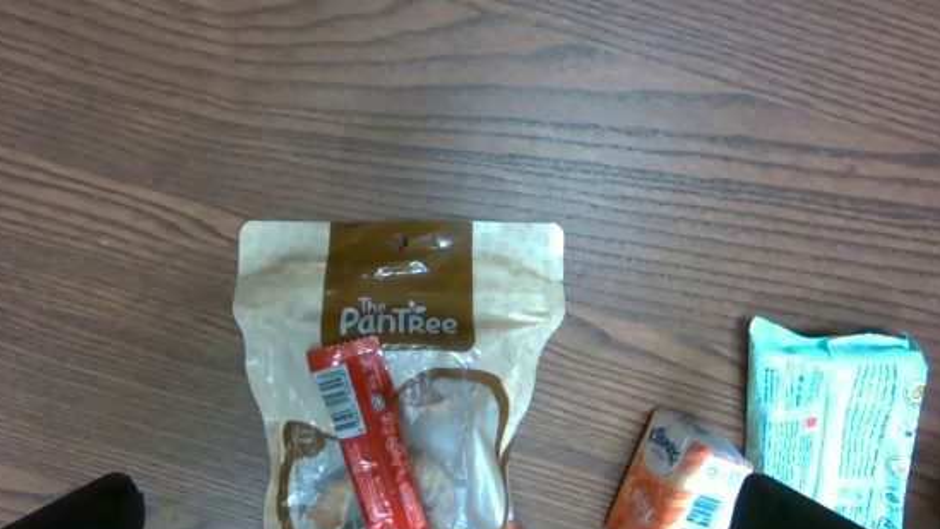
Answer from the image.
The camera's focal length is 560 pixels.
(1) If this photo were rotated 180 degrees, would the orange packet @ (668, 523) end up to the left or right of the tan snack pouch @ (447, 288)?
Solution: left
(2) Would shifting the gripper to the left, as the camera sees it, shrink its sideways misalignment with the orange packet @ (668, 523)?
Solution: no
